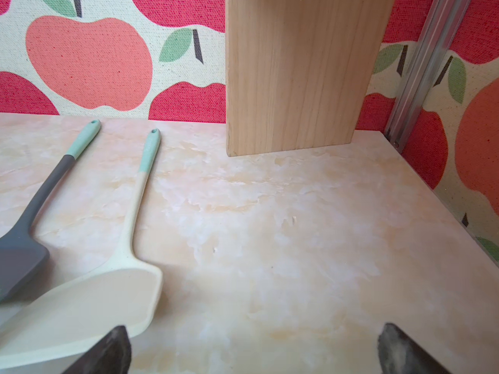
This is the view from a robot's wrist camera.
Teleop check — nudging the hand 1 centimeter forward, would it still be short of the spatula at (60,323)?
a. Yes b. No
a
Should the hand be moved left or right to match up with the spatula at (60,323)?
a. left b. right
a
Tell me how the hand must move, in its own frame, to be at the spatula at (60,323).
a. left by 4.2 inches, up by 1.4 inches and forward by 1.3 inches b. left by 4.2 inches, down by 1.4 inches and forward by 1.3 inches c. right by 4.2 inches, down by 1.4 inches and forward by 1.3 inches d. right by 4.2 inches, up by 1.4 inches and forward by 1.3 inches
b
